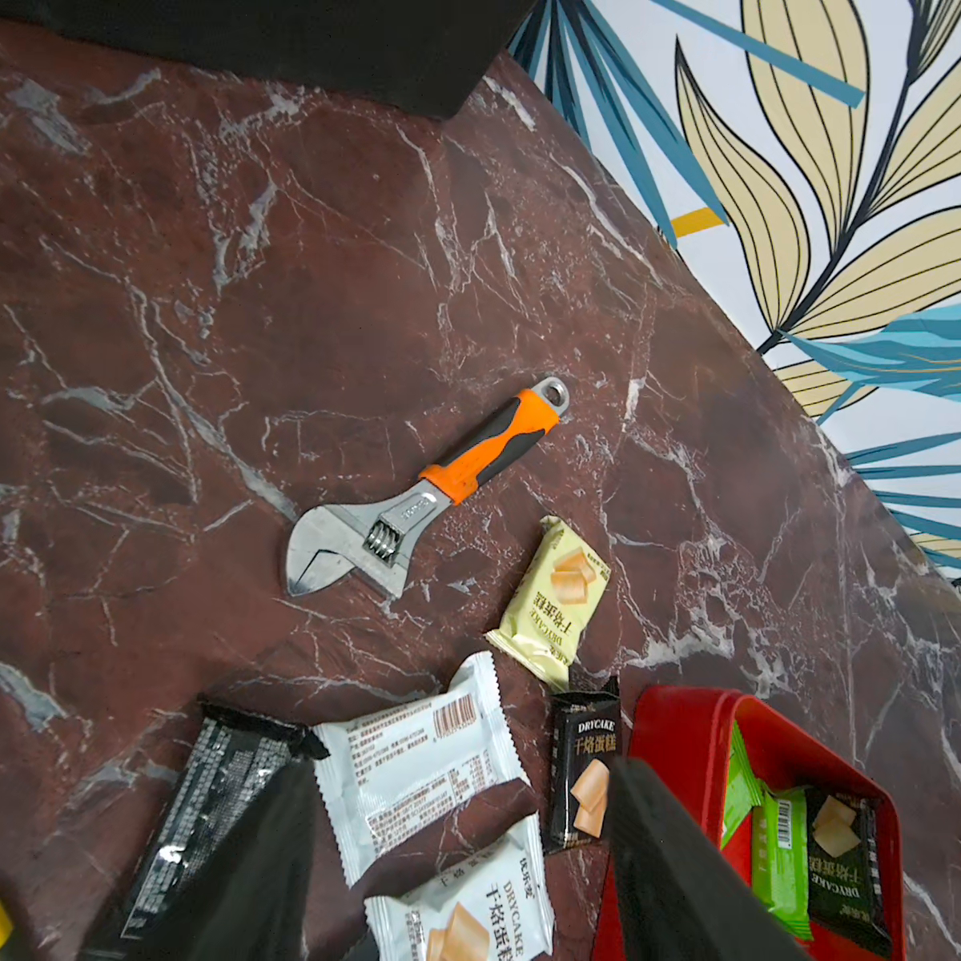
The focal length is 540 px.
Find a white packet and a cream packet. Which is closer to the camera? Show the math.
White packet: pixel (480, 915), depth ≈ 23.0 cm
Cream packet: pixel (560, 592), depth ≈ 29.1 cm
Depths: 23.0 < 29.1
Closer to the camera: white packet
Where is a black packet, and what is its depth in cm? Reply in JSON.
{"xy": [245, 745], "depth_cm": 19.3}
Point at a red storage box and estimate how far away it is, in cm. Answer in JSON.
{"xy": [682, 722], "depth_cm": 29.4}
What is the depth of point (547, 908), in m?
0.256
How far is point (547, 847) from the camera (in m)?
0.265
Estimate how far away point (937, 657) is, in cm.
57.4
